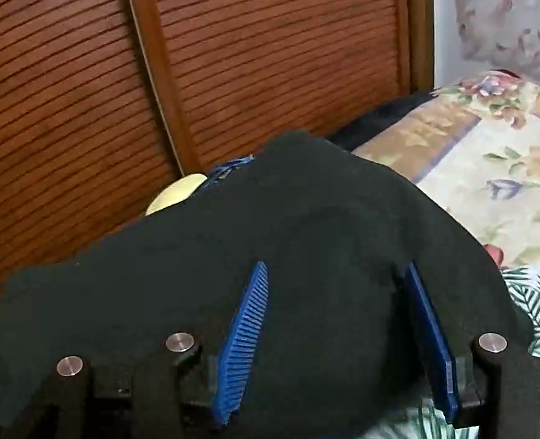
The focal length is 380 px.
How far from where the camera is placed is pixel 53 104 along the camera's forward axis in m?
0.546

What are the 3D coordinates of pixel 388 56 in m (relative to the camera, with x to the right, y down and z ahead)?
(0.294, -0.414, 0.902)

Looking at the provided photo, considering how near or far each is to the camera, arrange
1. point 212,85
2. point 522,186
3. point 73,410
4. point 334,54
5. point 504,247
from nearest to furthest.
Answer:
1. point 73,410
2. point 504,247
3. point 522,186
4. point 212,85
5. point 334,54

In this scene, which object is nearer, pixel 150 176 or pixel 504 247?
pixel 504 247

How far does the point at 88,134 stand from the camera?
61.0 centimetres

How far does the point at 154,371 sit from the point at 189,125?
66.5 cm

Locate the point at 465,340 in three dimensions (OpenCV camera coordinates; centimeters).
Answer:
(4.0, 2.7, 7.4)

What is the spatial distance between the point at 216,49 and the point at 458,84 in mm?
554

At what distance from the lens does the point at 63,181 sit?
61.5 cm

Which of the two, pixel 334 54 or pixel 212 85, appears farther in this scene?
pixel 334 54

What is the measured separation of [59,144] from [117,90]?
0.135 metres

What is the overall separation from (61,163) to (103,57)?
0.191 meters

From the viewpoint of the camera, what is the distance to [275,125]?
79.9 centimetres

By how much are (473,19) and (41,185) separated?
1.765 meters

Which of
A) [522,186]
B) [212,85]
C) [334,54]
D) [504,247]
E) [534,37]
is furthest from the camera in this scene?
[534,37]

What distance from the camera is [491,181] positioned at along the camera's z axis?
1.850ft

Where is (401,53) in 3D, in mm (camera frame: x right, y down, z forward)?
(338, -436, 926)

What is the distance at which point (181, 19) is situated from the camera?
1.915ft

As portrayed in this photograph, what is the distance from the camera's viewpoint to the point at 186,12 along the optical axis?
584 mm

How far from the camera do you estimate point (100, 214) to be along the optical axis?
0.685m

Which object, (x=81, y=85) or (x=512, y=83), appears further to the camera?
(x=512, y=83)

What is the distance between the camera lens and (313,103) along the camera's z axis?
32.79 inches

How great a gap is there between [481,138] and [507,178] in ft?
0.374
